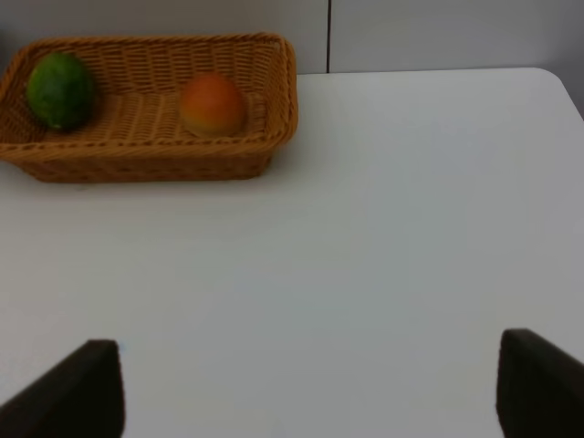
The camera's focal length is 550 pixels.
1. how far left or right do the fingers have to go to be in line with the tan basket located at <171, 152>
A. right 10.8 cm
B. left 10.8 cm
B
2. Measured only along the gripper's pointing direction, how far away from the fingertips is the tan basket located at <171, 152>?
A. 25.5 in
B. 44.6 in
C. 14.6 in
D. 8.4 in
C
